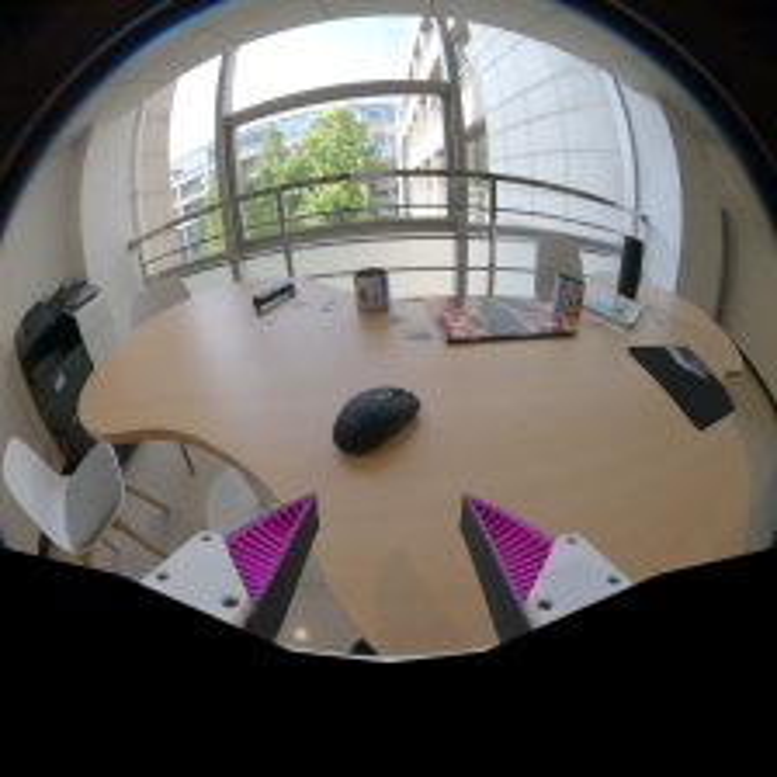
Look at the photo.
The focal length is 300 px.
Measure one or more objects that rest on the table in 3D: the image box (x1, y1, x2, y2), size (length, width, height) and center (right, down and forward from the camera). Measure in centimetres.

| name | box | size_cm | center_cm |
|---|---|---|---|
| black computer mouse | [333, 388, 420, 454] | [9.9, 4.9, 3.5] | [-1.4, 3.5, 33.3] |

